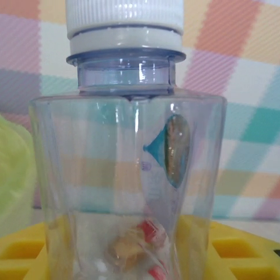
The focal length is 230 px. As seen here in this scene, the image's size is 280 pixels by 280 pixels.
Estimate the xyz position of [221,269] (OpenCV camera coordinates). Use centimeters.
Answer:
(2.0, 3.1, 5.6)

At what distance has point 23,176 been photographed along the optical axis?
244 millimetres

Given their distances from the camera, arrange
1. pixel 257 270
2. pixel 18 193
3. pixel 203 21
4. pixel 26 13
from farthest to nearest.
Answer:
pixel 203 21 → pixel 26 13 → pixel 18 193 → pixel 257 270

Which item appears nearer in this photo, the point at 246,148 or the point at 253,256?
the point at 253,256

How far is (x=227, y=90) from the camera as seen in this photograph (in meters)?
0.464

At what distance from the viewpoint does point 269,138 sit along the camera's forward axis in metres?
0.548

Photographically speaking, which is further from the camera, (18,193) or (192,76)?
(192,76)

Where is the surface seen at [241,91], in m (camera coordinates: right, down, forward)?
(0.203, -0.096, 0.471)

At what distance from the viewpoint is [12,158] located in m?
0.317

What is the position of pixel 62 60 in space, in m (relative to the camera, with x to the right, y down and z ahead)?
(-0.135, -0.137, 0.389)

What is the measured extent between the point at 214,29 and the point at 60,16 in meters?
0.255

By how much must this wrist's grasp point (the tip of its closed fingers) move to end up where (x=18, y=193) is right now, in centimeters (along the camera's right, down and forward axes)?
(-11.9, 1.9, 13.2)

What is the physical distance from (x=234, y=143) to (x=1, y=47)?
50.9 centimetres

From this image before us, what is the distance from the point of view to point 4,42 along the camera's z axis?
35.9cm

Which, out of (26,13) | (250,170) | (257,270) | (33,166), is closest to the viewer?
(257,270)

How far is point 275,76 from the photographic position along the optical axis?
46.2 centimetres

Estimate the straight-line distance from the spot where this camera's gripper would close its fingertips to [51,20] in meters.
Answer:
0.369

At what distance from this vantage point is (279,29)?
16.22 inches

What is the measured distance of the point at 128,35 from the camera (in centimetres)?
6.1

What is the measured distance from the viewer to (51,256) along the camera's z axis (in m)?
0.059

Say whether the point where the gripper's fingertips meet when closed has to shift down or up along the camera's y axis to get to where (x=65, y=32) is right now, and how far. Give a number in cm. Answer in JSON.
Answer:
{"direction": "up", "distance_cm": 21.1}

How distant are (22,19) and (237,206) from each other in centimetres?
68.6

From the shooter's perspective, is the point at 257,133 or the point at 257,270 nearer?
the point at 257,270

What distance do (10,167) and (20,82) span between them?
0.159m

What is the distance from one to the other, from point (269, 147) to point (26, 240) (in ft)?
1.989

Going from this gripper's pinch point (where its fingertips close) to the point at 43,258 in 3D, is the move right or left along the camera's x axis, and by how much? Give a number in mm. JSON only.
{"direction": "left", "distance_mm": 21}

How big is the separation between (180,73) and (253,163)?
0.318 meters
